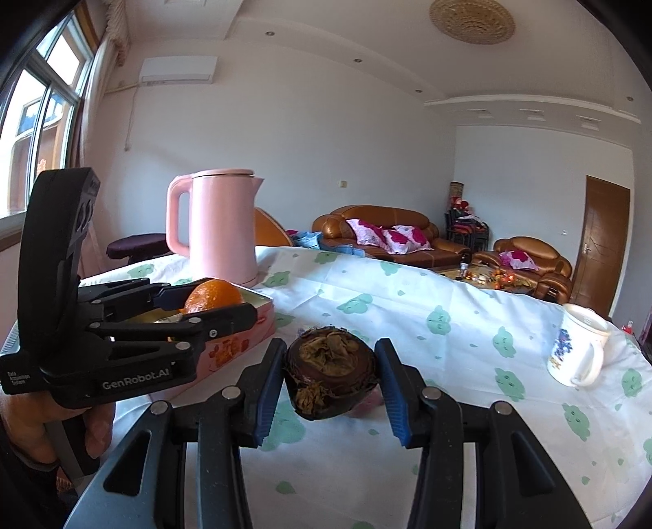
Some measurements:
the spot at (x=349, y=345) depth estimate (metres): 0.10
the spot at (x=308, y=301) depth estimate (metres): 0.43
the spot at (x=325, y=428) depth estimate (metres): 0.19
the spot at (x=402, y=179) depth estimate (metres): 3.45
